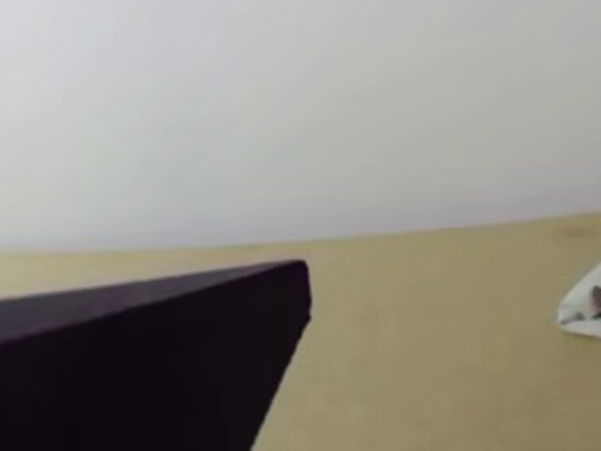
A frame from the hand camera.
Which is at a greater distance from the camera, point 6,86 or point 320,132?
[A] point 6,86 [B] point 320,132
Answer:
[A]
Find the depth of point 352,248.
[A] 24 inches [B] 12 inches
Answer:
[A]
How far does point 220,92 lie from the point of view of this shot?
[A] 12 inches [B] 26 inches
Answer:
[B]
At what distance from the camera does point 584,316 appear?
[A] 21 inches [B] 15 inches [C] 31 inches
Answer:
[B]
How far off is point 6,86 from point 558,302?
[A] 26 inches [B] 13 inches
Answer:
[A]
